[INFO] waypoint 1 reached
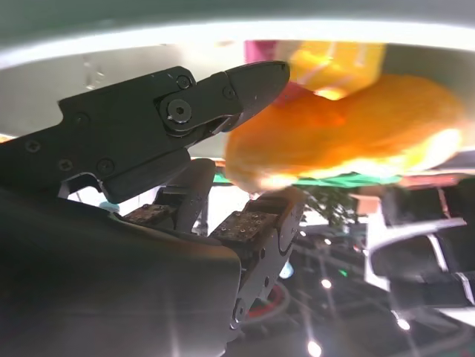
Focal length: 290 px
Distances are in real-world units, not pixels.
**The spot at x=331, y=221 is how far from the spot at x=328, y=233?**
1.73 m

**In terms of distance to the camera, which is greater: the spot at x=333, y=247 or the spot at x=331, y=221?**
The spot at x=333, y=247

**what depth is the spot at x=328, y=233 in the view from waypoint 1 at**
5.54 m

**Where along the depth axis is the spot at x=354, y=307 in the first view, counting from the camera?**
4.11 m

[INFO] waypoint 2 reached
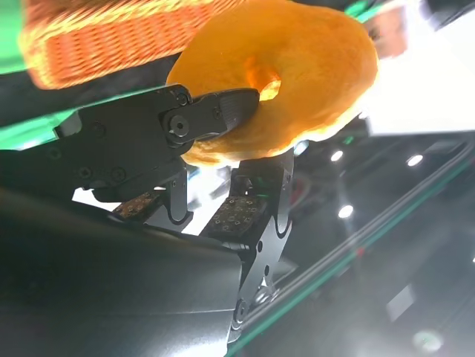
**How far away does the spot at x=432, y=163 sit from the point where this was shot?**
3.58 m

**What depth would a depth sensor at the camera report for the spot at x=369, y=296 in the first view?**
4.38 m

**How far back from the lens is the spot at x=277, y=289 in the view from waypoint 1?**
5.00 m

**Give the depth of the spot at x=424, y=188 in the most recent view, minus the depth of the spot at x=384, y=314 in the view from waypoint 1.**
-0.66 m

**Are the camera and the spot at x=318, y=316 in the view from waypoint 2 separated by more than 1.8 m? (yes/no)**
Yes

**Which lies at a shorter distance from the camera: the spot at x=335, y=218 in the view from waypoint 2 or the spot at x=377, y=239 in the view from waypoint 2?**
The spot at x=377, y=239 in the view from waypoint 2

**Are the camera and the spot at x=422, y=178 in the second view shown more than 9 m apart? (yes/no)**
No

